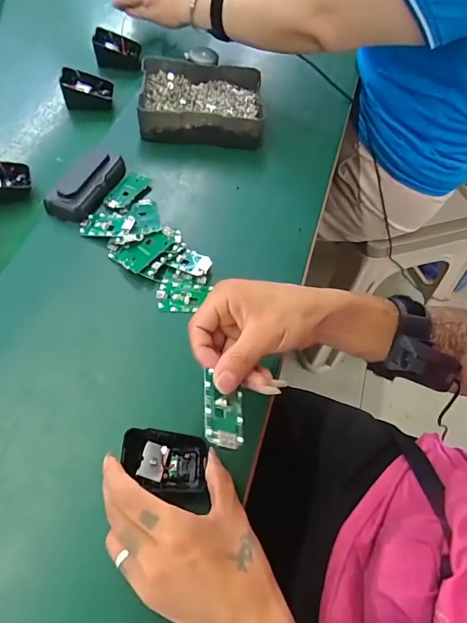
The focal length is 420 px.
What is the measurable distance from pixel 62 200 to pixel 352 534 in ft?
1.574

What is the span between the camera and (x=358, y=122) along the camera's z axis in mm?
714

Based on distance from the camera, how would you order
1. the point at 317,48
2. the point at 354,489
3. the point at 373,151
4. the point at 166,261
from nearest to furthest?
the point at 166,261 < the point at 354,489 < the point at 317,48 < the point at 373,151

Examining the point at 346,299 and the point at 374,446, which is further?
the point at 374,446

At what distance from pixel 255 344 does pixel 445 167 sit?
21.95 inches

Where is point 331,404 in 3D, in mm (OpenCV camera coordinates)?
(144, 137, 615)

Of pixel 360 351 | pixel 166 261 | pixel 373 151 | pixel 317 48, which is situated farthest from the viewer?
pixel 373 151

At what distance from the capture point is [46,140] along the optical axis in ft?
1.768

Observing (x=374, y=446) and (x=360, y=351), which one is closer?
(x=360, y=351)

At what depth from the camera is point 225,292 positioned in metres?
0.338

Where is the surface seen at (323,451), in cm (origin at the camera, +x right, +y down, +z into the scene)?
(11.6, 18.1, 53.9)

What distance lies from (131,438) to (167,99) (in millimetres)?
465

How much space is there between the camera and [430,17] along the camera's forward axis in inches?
20.42

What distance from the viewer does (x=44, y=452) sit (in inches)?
13.57

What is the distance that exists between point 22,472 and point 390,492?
1.237 ft

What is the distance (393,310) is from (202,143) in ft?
1.125

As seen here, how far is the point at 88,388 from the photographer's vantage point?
0.373 meters

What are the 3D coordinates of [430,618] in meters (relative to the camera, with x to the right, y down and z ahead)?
(0.172, 0.268, 0.364)

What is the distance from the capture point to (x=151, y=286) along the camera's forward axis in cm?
43.2

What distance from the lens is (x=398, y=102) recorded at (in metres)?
0.662

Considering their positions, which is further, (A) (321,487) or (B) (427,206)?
(B) (427,206)

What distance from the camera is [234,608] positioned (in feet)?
0.868

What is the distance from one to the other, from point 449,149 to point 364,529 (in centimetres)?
57.0
